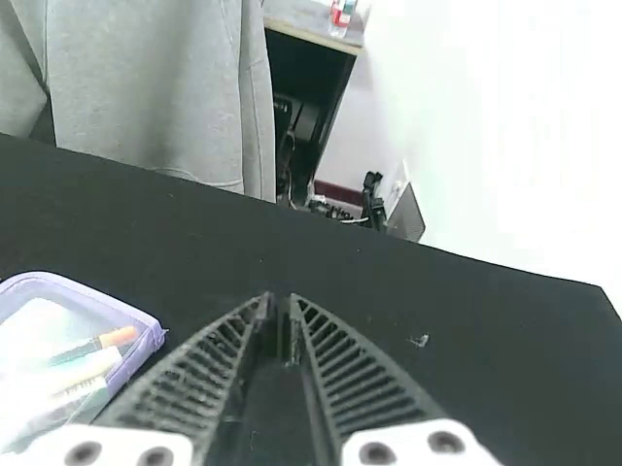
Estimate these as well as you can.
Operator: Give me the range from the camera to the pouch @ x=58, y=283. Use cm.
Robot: roughly 37.2 centimeters
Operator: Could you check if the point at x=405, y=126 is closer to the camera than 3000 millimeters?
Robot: yes
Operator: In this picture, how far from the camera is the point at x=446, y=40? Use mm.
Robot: roughly 1328 millimeters
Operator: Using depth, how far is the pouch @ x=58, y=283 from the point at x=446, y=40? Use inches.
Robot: roughly 51.1 inches
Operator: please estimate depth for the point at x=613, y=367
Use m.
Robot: roughly 0.437 meters
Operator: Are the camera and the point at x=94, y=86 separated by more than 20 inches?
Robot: yes
